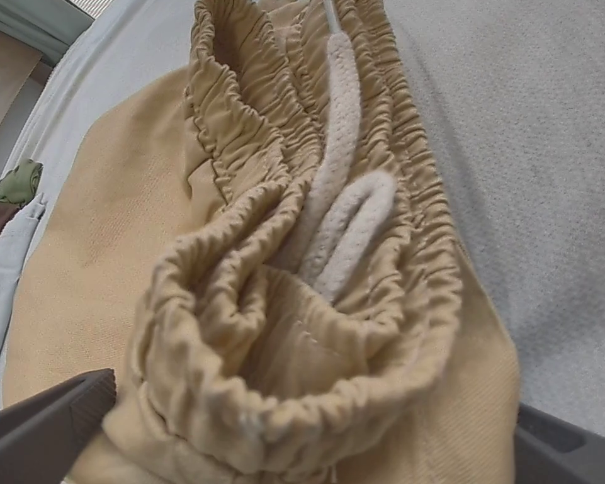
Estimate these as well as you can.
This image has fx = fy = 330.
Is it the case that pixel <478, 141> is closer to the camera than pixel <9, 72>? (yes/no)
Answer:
yes
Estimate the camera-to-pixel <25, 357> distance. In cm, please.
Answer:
13 centimeters
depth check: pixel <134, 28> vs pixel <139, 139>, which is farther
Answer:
pixel <134, 28>
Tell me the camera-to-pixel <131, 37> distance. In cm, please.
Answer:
38 centimeters
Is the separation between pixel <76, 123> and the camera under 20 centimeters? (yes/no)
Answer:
no
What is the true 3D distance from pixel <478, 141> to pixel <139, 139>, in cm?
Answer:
16 centimeters
